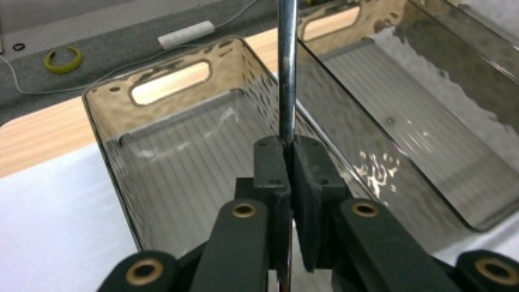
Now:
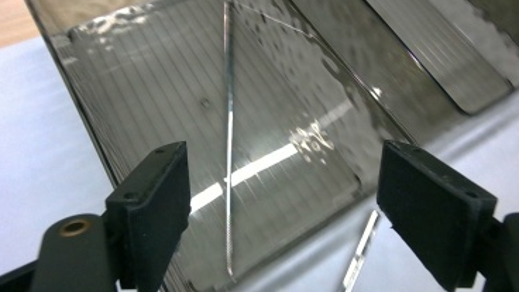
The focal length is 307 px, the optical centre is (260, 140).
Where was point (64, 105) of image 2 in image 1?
[112, 206]
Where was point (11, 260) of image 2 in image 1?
out of view
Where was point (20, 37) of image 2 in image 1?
[79, 140]
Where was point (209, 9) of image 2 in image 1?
[238, 114]
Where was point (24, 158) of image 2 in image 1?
[76, 257]
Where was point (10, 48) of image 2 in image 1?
[71, 154]
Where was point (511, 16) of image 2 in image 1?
[515, 119]
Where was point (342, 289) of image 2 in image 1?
out of view
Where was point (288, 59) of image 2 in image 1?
hidden
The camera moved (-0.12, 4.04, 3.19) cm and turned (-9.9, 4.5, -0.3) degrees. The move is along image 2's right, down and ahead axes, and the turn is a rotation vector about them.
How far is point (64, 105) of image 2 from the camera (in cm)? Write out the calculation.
In image 1: (112, 206)
Lens distortion: small
Corrected for the turn = (112, 206) rotated by (9.9, -4.5, 0.3) degrees = (85, 153)
Disparity in y = 153 − 105 = 48 px
Pixels from centre = 153 − 140 = 13 px
Depth = (focal length × move down − pixels from centre × move ahead) / disparity = (307 × 4.04 − 13 × 3.19) / 48 = (1240.28 − 41.47) / 48 = 1198.81 / 48 = 25.0 cm
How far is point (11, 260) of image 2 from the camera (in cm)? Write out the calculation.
In image 1: out of view, so can't triangulate
Depth by eye ≈ 19.9 cm
